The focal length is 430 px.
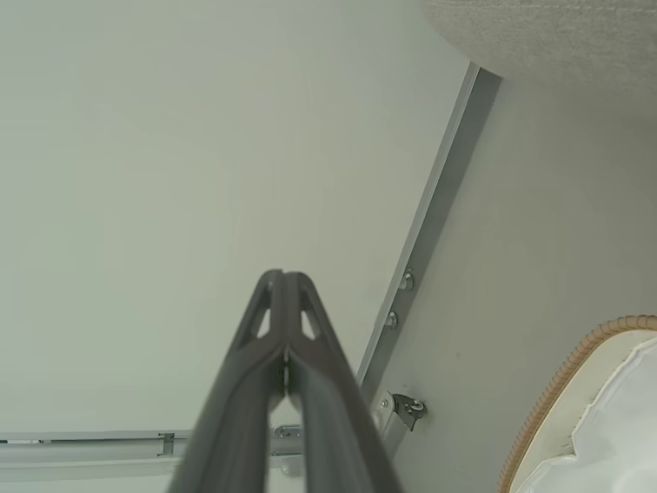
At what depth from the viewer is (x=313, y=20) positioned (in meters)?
0.622

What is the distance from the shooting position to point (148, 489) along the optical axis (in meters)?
0.739

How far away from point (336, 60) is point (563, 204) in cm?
37.2

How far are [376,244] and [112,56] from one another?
0.520 meters

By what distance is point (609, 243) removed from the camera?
1.838 ft

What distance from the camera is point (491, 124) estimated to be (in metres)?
0.778

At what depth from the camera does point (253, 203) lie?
2.371 ft

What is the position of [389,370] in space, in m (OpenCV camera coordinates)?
(0.144, 0.293, 1.032)

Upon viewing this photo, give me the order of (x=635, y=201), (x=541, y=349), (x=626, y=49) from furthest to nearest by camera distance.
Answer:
(x=541, y=349)
(x=635, y=201)
(x=626, y=49)

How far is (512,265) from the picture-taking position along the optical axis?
0.713 metres

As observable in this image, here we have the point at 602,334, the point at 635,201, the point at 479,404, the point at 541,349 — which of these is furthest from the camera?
the point at 479,404

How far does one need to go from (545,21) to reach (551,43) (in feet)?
0.041

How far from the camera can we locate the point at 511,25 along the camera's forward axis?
0.263 m

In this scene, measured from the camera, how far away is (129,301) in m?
0.736

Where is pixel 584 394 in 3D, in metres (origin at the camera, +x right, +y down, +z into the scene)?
(0.229, 0.133, 0.406)

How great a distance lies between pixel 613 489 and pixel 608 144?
0.392 metres

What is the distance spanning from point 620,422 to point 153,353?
719 mm

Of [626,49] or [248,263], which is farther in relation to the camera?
[248,263]

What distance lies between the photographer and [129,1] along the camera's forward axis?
555 millimetres

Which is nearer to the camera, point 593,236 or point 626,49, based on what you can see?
point 626,49

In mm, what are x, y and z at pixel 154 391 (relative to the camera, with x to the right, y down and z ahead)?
(-357, 298, 840)

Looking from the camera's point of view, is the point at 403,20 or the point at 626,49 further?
the point at 403,20

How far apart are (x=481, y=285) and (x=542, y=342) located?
157 millimetres
